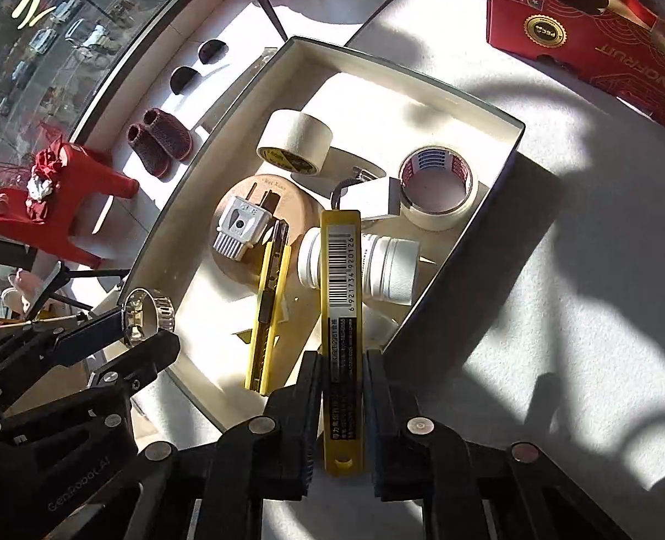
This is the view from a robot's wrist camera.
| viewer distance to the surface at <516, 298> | 17.0 cm |
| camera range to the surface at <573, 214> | 16.5 cm |
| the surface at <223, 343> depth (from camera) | 22.0 cm |
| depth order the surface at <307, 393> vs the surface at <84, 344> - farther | the surface at <84, 344> |
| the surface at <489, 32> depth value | 19.3 cm |
